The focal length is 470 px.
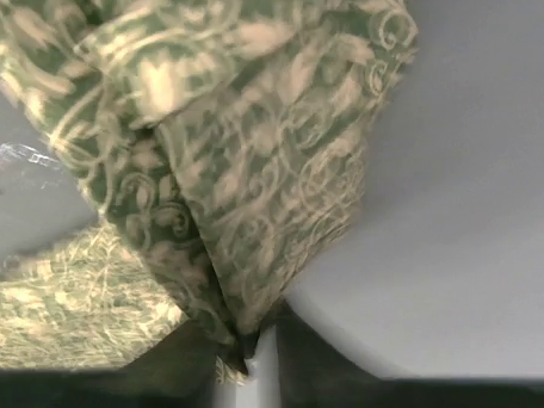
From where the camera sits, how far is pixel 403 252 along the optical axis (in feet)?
0.510

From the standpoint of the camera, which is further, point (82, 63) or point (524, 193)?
point (524, 193)

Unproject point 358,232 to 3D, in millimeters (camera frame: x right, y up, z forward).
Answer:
(27, -9, 148)

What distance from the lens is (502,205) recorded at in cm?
14.3

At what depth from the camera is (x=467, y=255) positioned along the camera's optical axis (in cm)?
15.9

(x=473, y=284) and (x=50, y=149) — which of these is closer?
(x=50, y=149)

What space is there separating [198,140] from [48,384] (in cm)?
4.5

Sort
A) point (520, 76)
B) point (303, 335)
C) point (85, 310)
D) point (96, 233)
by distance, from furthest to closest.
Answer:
1. point (85, 310)
2. point (96, 233)
3. point (520, 76)
4. point (303, 335)

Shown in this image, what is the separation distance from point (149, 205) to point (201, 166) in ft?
0.035

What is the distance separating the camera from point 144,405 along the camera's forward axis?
0.032 meters

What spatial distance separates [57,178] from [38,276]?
0.041 m

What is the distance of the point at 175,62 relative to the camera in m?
0.066

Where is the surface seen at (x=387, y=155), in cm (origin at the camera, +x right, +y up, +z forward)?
(3.1, 1.3, 12.8)

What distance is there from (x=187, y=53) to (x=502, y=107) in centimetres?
8.8

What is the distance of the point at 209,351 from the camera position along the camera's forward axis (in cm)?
8.5

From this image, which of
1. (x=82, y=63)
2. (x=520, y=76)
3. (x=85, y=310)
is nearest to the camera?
(x=82, y=63)

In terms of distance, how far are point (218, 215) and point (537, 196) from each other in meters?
0.107

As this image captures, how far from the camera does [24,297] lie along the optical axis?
0.511 feet

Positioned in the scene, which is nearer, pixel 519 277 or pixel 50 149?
pixel 50 149

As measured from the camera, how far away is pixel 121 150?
0.069 meters

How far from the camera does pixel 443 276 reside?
16.5 centimetres

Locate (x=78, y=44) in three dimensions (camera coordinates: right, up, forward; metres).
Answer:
(-0.027, 0.022, 0.065)
